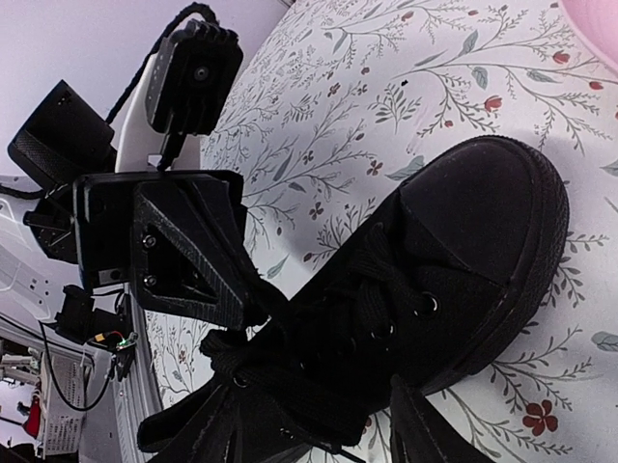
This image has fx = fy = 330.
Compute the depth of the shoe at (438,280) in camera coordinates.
Roughly 99 mm.
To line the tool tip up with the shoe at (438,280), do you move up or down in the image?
The answer is up.
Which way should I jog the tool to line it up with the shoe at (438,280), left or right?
Right, I think.
